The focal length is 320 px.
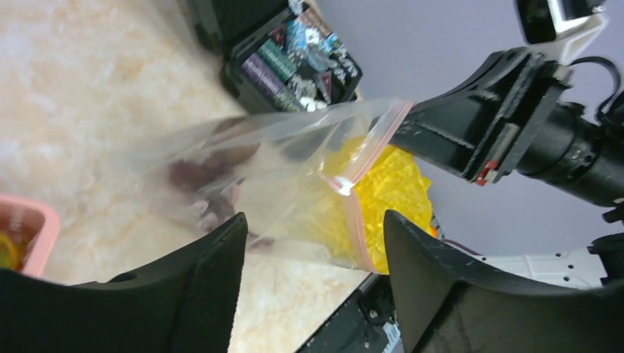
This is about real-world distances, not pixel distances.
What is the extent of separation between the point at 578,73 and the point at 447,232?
18.13 inches

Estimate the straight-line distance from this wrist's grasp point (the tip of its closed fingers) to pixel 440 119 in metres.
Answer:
0.148

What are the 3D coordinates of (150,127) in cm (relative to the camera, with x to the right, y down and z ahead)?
(-22.0, -6.5, 41.6)

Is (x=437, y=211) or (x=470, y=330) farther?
(x=437, y=211)

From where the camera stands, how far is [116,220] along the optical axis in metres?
0.354

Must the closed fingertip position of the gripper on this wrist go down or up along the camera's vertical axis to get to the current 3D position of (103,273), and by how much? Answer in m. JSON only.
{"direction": "down", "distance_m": 0.083}

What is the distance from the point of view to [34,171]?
319mm

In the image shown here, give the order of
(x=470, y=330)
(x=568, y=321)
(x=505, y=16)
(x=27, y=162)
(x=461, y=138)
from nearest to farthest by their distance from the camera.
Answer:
(x=568, y=321)
(x=470, y=330)
(x=461, y=138)
(x=27, y=162)
(x=505, y=16)

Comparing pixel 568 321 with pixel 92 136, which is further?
pixel 92 136

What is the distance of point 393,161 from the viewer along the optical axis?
0.256 metres

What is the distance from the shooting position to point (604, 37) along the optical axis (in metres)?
0.563

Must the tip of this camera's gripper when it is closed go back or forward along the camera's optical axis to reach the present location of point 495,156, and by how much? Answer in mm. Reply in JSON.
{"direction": "forward", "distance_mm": 80}

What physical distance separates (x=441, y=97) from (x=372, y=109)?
0.179 ft

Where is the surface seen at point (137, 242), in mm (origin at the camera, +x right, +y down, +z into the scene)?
(-206, 75, 361)

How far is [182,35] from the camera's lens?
0.500m

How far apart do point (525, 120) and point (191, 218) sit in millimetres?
376

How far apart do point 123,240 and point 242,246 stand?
29.6 centimetres

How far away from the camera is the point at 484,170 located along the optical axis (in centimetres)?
23.3

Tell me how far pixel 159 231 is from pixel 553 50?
1.388 ft

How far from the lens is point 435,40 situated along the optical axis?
0.745 metres

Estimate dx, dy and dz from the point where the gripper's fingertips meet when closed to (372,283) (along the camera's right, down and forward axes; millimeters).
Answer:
(105, 183, 450)

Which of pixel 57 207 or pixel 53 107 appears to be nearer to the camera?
pixel 57 207

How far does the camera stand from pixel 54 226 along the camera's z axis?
24.9 centimetres

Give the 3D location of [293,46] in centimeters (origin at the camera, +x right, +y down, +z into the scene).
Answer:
(-4.2, -23.6, 57.5)

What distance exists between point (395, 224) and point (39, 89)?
0.418m

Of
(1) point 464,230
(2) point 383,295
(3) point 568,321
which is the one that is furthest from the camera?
(1) point 464,230

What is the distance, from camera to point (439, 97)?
0.820 ft
